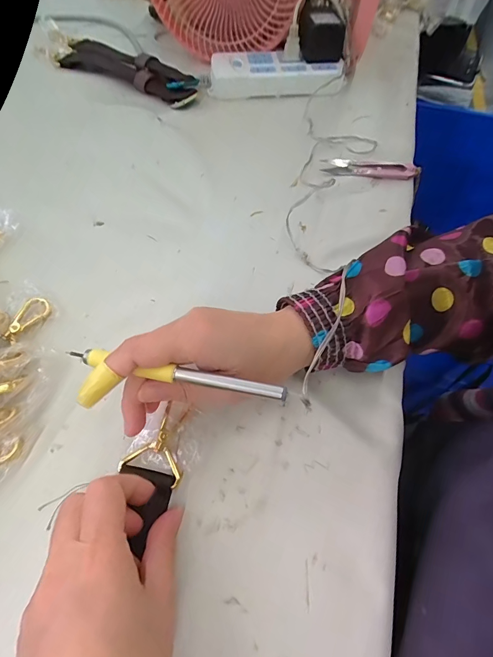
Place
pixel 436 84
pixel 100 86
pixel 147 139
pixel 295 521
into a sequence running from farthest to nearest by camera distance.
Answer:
pixel 436 84
pixel 100 86
pixel 147 139
pixel 295 521

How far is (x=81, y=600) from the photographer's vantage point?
15.0cm

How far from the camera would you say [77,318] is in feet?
1.000

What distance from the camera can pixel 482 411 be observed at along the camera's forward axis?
289 millimetres

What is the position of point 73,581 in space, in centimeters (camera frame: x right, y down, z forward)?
(-7.6, 11.1, 15.5)

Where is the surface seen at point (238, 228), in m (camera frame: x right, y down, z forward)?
(-0.008, -0.104, 0.369)

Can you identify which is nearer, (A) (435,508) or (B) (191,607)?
(B) (191,607)

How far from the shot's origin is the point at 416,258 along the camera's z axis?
0.270 m

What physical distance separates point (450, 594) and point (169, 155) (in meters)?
0.465

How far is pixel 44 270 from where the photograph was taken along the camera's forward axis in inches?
12.97

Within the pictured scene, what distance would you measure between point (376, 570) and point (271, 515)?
0.226 ft

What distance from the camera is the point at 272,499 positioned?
23.5cm

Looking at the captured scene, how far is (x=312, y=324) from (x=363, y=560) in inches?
5.84

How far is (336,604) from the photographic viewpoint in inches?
8.03

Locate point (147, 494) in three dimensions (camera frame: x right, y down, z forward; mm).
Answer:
(-60, 101, 216)

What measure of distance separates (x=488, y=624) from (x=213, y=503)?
0.153 metres

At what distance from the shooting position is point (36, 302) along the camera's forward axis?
0.297 meters

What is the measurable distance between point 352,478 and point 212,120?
470mm

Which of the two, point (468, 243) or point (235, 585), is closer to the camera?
point (235, 585)

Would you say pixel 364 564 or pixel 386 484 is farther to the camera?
pixel 386 484

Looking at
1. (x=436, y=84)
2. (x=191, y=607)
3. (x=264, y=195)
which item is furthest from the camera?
(x=436, y=84)

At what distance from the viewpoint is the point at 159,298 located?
0.319 meters

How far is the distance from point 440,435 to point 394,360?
11.0cm
